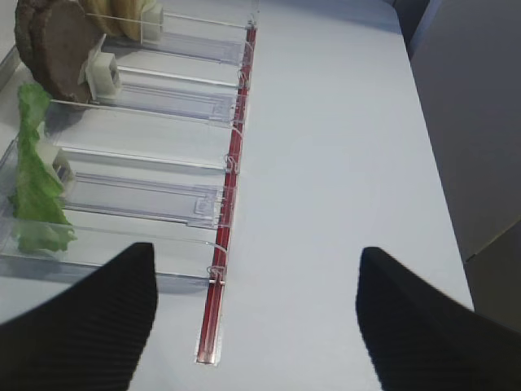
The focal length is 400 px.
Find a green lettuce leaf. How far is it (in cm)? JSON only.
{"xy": [35, 199], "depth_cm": 25.5}
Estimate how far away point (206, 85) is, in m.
0.424
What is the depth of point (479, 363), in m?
0.062
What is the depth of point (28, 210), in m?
0.270
